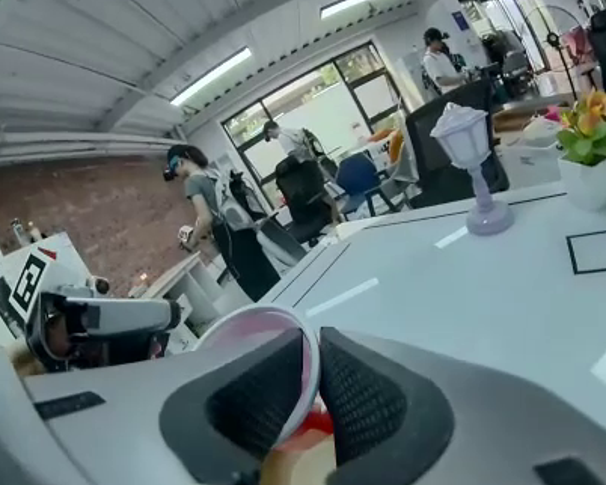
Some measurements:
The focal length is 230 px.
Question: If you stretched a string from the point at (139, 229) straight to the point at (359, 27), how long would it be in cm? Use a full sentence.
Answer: The actual distance between the point at (139, 229) and the point at (359, 27) is close to 502 centimetres.

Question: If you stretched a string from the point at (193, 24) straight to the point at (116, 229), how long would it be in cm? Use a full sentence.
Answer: The actual distance between the point at (193, 24) and the point at (116, 229) is close to 246 centimetres.

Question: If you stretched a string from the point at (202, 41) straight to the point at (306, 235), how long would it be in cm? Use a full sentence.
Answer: The actual distance between the point at (202, 41) and the point at (306, 235) is close to 247 centimetres.

